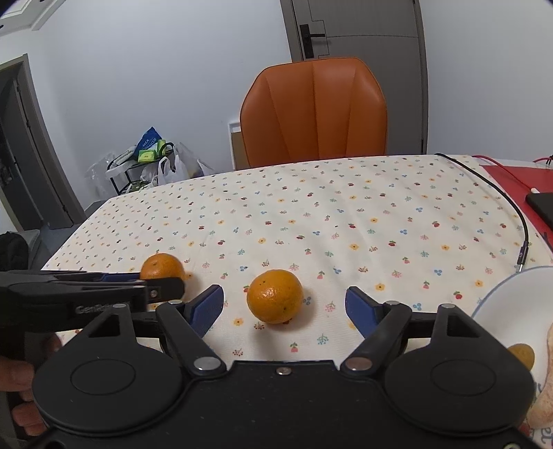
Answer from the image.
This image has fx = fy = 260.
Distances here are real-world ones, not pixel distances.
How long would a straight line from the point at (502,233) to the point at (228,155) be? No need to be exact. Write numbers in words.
One hundred eighty-seven centimetres
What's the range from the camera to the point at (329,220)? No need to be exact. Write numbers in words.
Twenty-seven centimetres
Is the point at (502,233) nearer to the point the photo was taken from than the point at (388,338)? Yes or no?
No
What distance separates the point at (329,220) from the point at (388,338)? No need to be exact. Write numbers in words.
Twenty-one centimetres
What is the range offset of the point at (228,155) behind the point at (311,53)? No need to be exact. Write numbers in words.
Fifty centimetres
